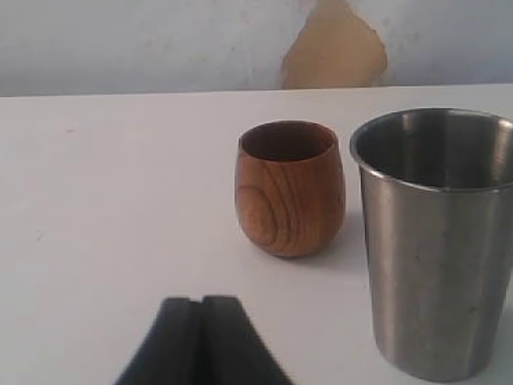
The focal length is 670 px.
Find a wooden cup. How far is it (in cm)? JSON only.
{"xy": [290, 189], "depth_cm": 42.1}
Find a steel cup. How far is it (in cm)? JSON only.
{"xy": [445, 241], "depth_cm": 30.4}
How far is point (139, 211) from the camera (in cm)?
52.8
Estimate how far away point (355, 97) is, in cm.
70.2
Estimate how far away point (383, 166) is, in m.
0.353
